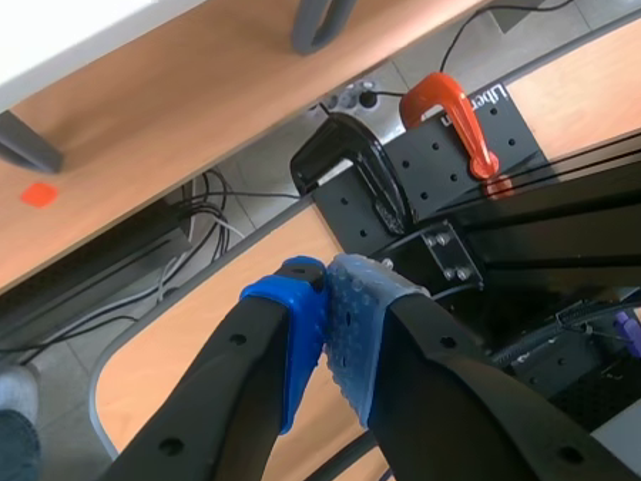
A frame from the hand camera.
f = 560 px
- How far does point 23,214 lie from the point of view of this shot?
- 16.9 inches.
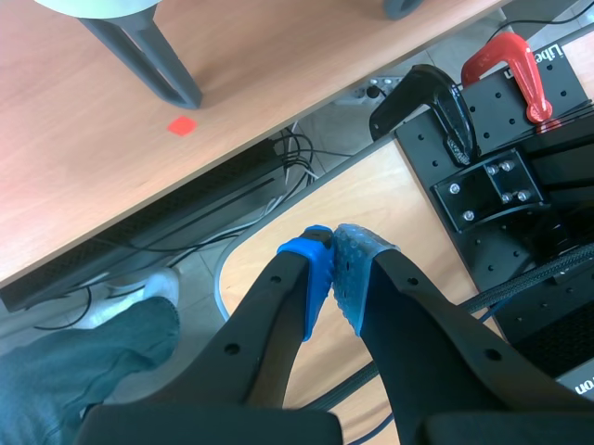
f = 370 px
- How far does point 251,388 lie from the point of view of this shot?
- 2.4 inches.
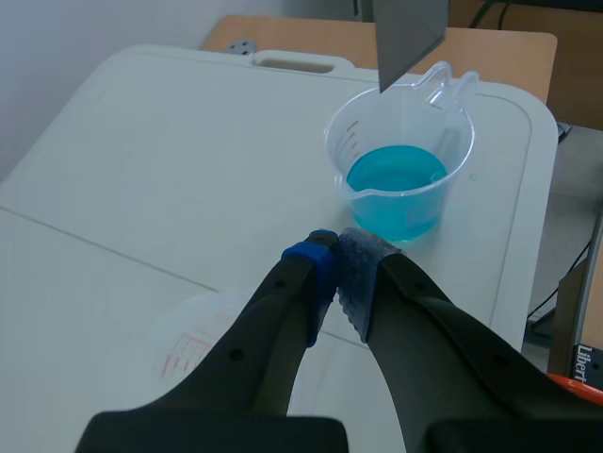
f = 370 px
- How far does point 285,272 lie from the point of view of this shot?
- 3.8 inches.
